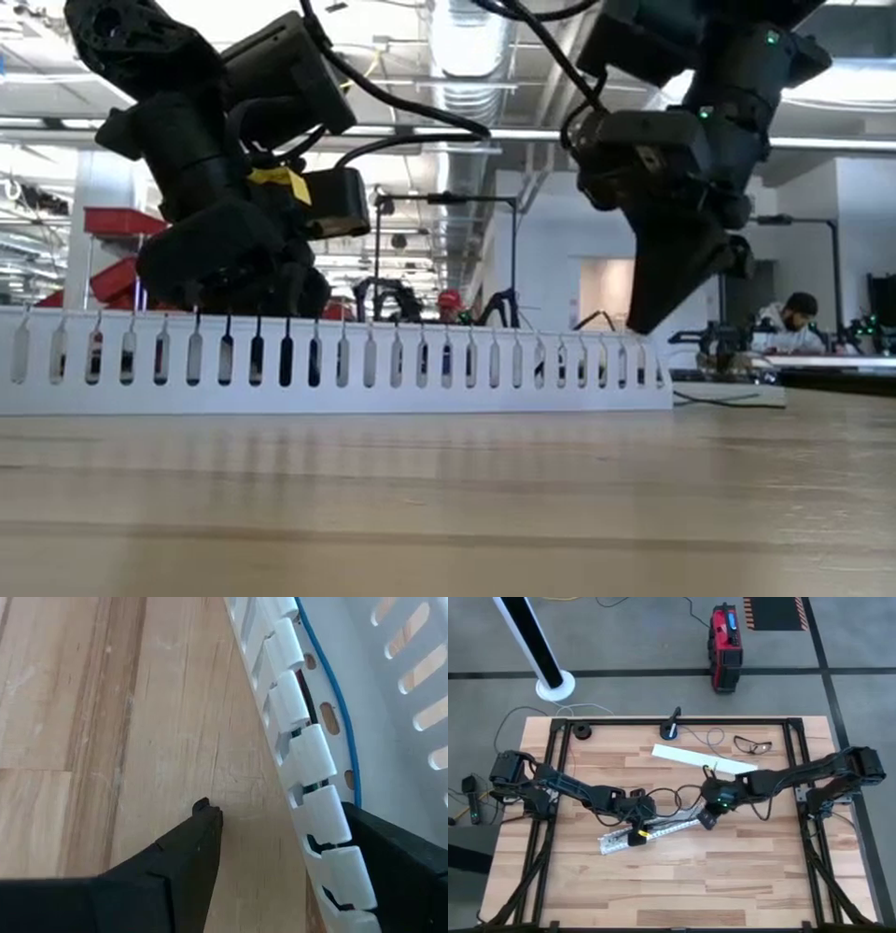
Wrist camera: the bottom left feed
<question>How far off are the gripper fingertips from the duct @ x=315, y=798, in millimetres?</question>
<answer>31</answer>
